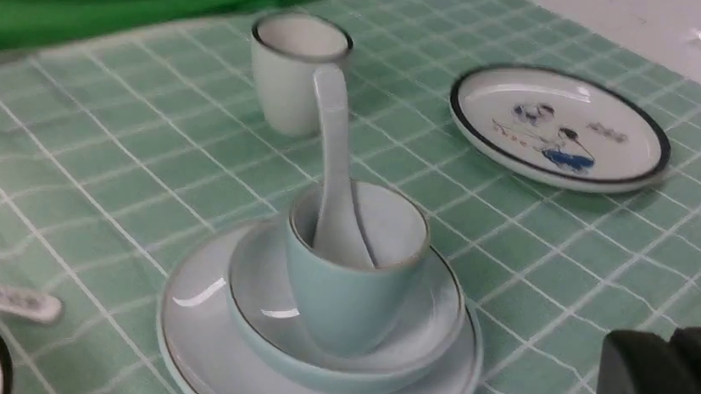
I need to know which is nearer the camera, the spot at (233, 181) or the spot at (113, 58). spot at (233, 181)
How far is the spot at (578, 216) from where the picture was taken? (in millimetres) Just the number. 590
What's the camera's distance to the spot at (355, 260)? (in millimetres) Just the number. 397
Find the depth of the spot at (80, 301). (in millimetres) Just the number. 438
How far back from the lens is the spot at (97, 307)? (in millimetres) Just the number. 437
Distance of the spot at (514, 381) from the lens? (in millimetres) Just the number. 444
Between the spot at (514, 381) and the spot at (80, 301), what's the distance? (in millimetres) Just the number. 253
